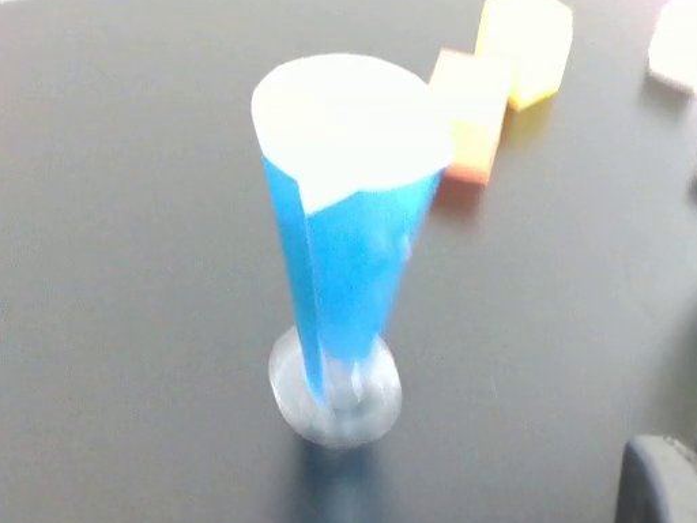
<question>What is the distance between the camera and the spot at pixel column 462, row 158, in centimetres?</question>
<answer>43.6 cm</answer>
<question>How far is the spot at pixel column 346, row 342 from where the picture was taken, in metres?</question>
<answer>0.295 m</answer>
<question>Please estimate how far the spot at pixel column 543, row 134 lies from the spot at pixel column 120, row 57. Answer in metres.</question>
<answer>0.254 m</answer>
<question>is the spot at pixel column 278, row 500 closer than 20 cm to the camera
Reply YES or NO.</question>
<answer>NO</answer>
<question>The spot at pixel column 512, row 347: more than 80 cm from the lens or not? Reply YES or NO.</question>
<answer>NO</answer>
